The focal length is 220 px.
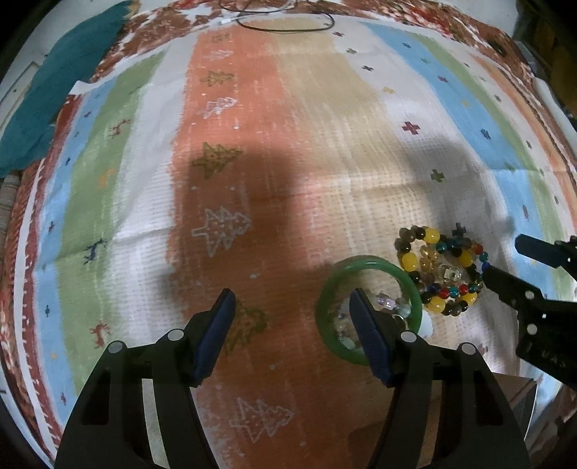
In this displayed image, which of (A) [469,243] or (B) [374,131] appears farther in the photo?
(B) [374,131]

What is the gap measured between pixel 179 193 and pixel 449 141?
0.271 meters

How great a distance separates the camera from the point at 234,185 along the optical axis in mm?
163

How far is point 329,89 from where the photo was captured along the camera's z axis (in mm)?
197

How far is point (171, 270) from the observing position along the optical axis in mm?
143

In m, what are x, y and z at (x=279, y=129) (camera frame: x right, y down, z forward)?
(-0.011, -0.096, 0.180)

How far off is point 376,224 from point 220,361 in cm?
14.6

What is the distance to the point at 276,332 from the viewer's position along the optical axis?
0.133m

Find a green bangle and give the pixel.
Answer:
(367,263)

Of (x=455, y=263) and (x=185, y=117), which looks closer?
(x=455, y=263)

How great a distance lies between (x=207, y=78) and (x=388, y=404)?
0.374 metres

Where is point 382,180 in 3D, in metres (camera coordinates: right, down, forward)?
(0.073, -0.047, 0.165)

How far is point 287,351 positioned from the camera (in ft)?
0.423

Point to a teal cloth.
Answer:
(61,72)

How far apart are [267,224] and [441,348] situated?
130 millimetres

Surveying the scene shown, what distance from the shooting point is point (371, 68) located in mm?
214

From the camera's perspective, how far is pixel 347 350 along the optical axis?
0.127 meters

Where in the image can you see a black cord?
(284,30)

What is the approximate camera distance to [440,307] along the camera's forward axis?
13.4 cm

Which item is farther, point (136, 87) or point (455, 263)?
point (136, 87)
